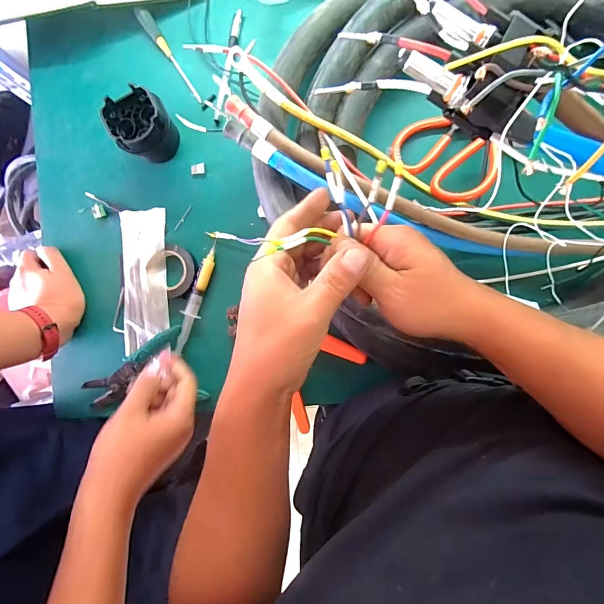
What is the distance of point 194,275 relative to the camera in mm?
501

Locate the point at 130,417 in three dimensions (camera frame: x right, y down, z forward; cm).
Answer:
(-15.9, 10.8, 34.6)

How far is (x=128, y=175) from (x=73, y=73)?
0.549 ft

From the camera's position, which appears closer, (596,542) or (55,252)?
(596,542)

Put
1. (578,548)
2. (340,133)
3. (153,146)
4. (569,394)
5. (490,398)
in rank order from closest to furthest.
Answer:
(578,548), (569,394), (490,398), (340,133), (153,146)

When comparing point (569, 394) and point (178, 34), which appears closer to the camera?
point (569, 394)

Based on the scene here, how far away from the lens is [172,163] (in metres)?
0.524

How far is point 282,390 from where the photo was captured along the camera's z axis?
252mm

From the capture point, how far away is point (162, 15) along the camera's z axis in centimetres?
52.0

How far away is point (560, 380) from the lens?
248 millimetres

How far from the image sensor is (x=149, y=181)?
527 millimetres

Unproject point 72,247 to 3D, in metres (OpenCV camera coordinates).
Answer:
(-0.322, -0.076, 0.530)

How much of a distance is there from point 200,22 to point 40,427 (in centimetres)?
56.1

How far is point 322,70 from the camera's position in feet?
1.436

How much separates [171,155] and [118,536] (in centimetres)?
44.3

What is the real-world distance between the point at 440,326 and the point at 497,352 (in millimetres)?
44

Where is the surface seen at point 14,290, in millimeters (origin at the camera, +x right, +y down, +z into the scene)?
(-389, -15, 509)

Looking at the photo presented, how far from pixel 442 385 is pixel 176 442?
0.886 ft

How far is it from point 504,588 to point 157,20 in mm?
686

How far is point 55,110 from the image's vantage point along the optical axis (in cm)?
54.3

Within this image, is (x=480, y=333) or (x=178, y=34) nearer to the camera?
(x=480, y=333)

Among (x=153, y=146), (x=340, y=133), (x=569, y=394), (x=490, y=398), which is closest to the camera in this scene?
(x=569, y=394)

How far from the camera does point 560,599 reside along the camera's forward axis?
16.1cm
